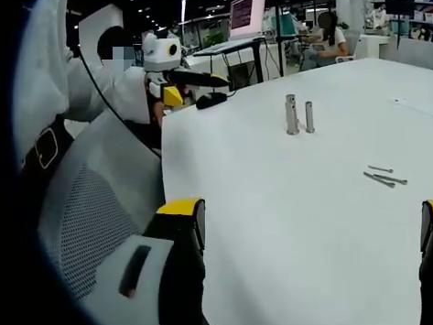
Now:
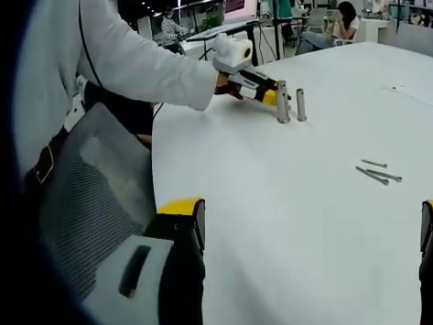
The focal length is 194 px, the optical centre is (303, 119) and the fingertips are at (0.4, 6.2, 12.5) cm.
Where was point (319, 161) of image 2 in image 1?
[327, 168]
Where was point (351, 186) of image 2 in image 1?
[356, 191]
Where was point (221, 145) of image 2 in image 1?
[229, 152]
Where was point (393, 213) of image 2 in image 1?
[399, 213]
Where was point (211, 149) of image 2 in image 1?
[223, 157]
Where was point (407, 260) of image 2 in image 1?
[407, 261]
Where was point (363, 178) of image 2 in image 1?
[369, 182]
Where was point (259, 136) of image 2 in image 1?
[268, 146]
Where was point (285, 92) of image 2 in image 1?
[294, 105]
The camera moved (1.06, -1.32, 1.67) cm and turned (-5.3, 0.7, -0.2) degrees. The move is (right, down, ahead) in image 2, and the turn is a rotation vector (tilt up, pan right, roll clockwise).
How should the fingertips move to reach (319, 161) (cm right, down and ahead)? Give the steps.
Same point in image 1: (327, 168)
Lens distortion: too large to triangulate
Depth ≈ 27.9 cm
Right of the camera ≈ 2.3 cm
Down from the camera ≈ 6.2 cm
Offset = (right, down, depth) − fingertips = (2.3, 6.2, 27.9) − (0.4, 6.2, 12.5) = (1.9, 0.0, 15.4) cm
Would the fingertips close on that exact spot? no
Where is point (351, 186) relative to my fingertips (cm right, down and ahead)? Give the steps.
Same point in image 1: (356, 191)
Lens distortion: too large to triangulate
Depth ≈ 23.4 cm
Right of the camera ≈ 6.3 cm
Down from the camera ≈ 8.6 cm
Offset = (right, down, depth) − fingertips = (6.3, 8.6, 23.4) − (0.4, 6.2, 12.5) = (5.9, 2.4, 10.9) cm
Would the fingertips close on that exact spot? no
